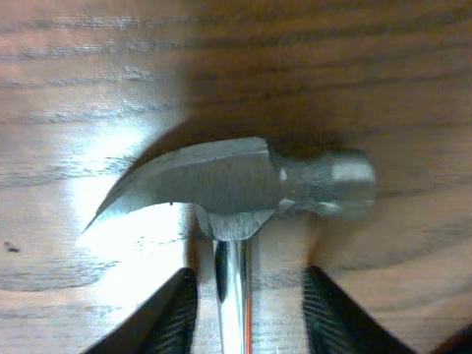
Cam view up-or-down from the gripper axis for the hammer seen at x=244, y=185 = Up
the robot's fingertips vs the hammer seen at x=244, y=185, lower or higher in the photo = Lower
